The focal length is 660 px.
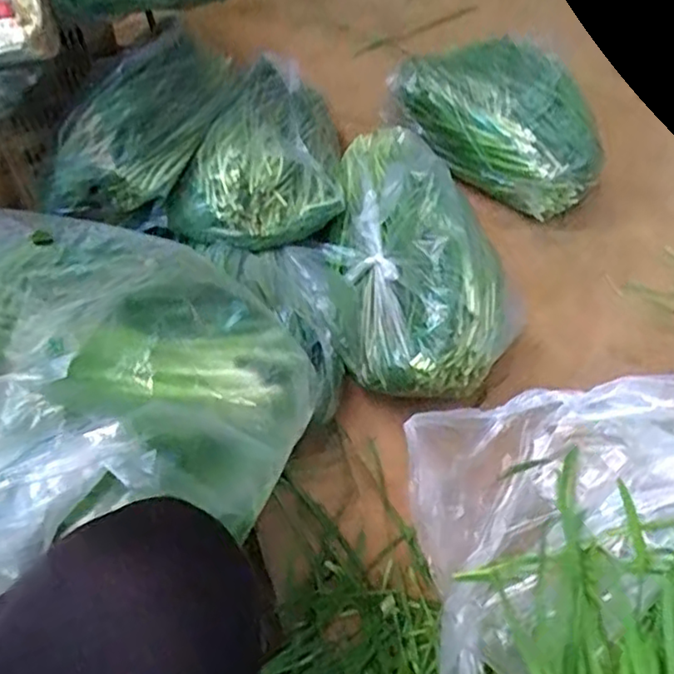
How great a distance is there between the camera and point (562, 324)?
94.9cm

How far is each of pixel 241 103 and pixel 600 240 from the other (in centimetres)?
64.2

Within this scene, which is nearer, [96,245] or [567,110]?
[96,245]

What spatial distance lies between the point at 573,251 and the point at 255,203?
508mm

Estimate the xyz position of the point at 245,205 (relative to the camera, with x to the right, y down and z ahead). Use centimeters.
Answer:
(-12.9, -18.7, 93.5)

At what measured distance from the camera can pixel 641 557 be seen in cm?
44.3

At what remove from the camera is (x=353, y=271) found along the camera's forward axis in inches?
37.13

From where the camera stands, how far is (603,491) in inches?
20.88

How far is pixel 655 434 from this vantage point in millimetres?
548

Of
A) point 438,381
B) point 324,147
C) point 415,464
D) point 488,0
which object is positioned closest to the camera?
point 415,464

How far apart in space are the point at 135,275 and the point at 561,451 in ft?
1.269

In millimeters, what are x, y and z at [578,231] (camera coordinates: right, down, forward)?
(406, -177, 1106)

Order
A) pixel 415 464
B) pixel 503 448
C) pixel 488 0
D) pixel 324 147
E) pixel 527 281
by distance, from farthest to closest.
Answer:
pixel 488 0
pixel 324 147
pixel 527 281
pixel 415 464
pixel 503 448

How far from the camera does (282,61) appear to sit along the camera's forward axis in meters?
1.200

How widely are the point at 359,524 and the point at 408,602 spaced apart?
4.25 inches

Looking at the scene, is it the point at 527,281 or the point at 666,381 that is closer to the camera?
the point at 666,381

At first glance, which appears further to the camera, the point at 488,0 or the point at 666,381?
the point at 488,0

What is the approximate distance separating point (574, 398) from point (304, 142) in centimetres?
67.2

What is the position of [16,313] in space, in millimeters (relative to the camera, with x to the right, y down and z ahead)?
(-251, -19, 516)

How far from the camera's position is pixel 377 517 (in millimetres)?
785

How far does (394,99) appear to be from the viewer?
118.8cm

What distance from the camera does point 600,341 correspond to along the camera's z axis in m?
0.948

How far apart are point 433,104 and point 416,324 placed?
1.686 ft
